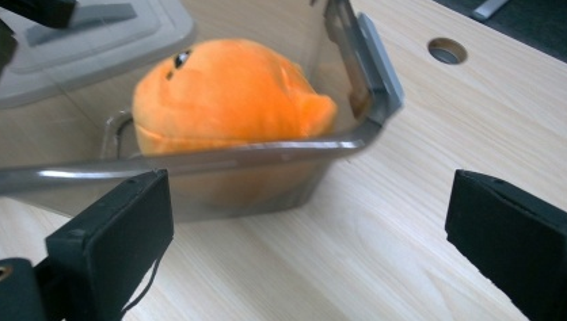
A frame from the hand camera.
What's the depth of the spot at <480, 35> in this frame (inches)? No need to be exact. 15 inches
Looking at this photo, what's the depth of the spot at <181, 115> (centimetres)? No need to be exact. 17 centimetres
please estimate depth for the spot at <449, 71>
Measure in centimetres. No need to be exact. 35 centimetres
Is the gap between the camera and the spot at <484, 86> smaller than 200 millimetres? no
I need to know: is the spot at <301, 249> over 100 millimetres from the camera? yes
